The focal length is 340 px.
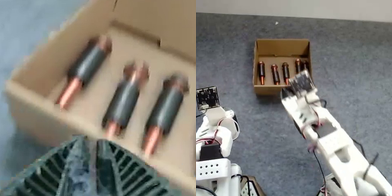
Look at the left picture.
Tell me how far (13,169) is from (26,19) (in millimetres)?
144

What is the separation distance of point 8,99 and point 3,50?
0.09m

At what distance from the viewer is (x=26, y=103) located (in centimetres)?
19.9

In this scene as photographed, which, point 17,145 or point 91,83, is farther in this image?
point 91,83

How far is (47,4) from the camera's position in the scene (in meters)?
0.32

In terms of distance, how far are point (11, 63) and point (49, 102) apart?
52 mm

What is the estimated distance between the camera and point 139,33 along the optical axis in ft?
0.97

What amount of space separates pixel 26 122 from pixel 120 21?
128mm

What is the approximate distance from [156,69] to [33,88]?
3.96 inches

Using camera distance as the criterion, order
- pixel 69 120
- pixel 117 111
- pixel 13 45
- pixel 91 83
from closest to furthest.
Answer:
pixel 69 120, pixel 117 111, pixel 91 83, pixel 13 45

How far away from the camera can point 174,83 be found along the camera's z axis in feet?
0.81

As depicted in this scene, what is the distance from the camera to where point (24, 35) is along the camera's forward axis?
0.972 feet

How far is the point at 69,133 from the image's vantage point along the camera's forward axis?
7.86 inches

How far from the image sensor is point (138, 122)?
24.6cm

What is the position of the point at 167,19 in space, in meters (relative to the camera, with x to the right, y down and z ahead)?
(0.056, -0.064, 0.273)

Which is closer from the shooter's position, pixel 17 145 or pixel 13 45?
pixel 17 145

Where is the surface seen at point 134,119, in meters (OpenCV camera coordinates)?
(0.027, 0.016, 0.247)

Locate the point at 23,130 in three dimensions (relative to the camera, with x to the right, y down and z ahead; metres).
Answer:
(-0.050, 0.022, 0.235)

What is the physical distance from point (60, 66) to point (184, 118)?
0.328 feet

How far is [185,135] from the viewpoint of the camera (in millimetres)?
242

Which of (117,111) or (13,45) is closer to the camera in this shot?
(117,111)

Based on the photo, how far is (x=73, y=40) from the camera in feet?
0.84

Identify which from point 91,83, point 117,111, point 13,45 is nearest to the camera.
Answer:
point 117,111
